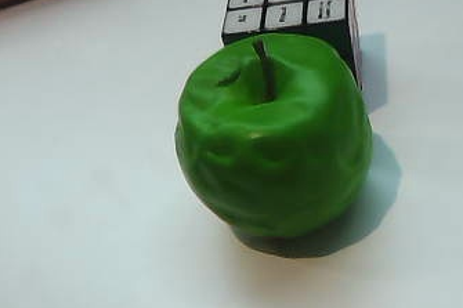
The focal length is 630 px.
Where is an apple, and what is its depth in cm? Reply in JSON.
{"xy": [274, 129], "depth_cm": 22.3}
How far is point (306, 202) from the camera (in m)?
0.241
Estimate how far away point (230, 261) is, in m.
0.277
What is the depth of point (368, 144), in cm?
25.5
